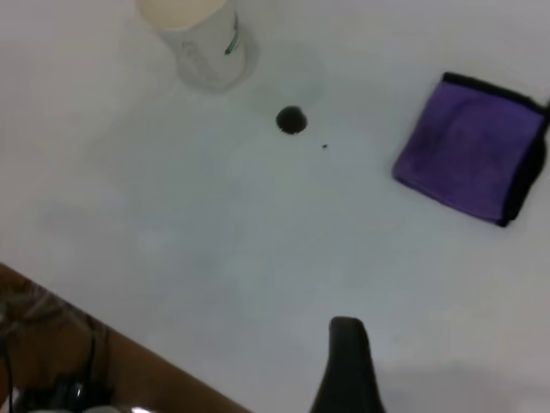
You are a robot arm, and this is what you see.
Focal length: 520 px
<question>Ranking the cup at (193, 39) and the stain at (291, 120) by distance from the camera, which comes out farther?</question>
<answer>stain</answer>
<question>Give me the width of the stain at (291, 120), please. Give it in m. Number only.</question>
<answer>0.030</answer>
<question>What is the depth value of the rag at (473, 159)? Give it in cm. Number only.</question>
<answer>46.9</answer>
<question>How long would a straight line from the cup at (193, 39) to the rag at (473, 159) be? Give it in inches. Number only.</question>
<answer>10.5</answer>
